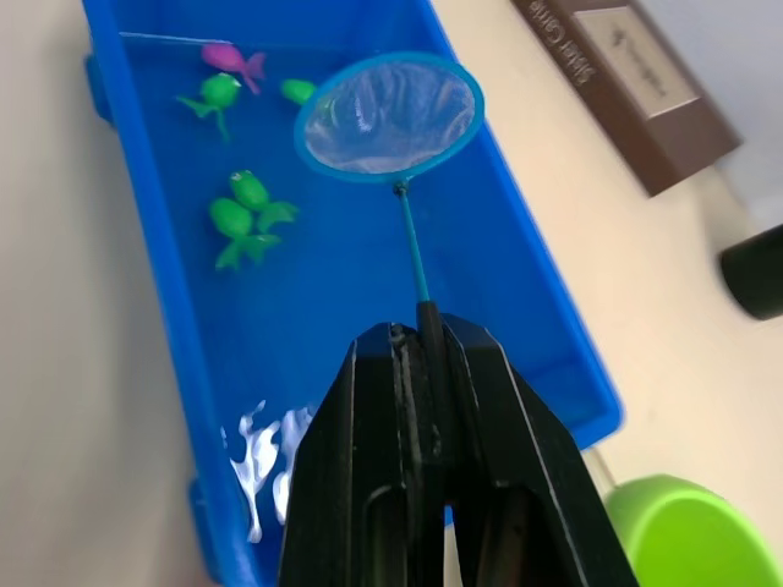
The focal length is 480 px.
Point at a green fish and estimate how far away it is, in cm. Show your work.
Location: (222, 88)
Edge pixels: (203, 117), (236, 79)
Apparent span = sqrt((236 - 203)^2 + (117 - 79)^2) = 50 px
Real span ≈ 2.7 cm
Depth = focal length * real span / apparent span = 480 * 2.7 / 50 = 25.9 cm
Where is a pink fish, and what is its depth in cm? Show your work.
Location: (222, 55)
Edge pixels: (202, 58), (264, 75)
Apparent span = sqrt((264 - 202)^2 + (75 - 58)^2) = 64 px
Real span ≈ 3.4 cm
Depth = focal length * real span / apparent span = 480 * 3.4 / 64 = 25.5 cm
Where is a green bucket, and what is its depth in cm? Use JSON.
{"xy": [707, 537], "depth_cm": 21.3}
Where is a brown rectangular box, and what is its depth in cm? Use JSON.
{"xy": [658, 116], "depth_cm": 44.6}
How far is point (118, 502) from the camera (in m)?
0.176
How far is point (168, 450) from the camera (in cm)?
18.8
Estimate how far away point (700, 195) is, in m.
0.498
